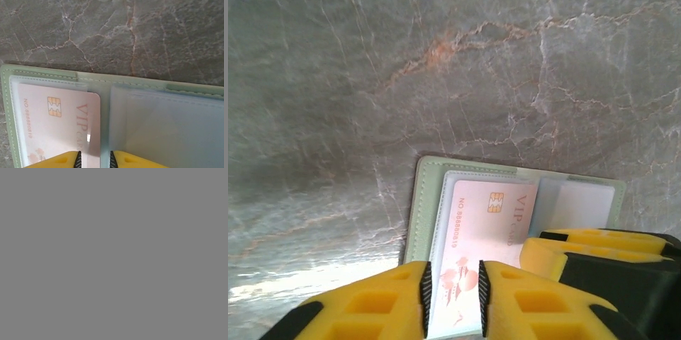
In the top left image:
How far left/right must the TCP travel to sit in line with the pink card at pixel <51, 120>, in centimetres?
From here, 2.6 cm to the left.
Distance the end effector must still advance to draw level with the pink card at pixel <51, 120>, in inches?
About 0.8 in along the axis.
